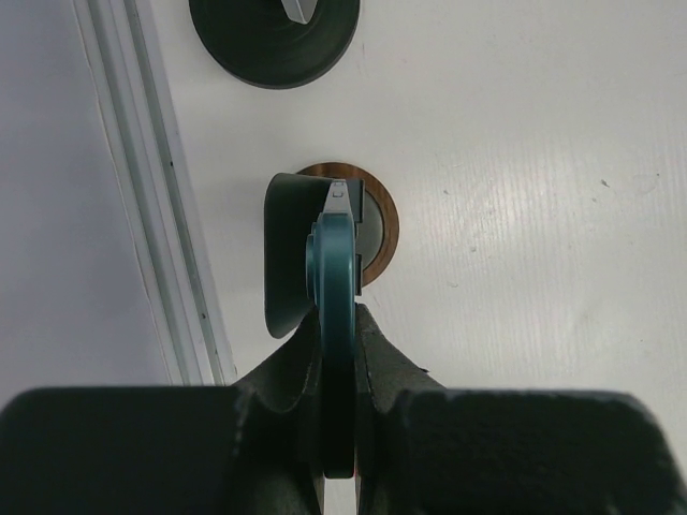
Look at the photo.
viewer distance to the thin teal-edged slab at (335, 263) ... 10.0 centimeters
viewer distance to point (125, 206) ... 33.5 centimeters
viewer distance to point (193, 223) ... 31.3 centimeters
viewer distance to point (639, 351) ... 31.6 centimeters
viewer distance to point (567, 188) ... 29.9 centimeters
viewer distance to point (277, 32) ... 27.1 centimeters
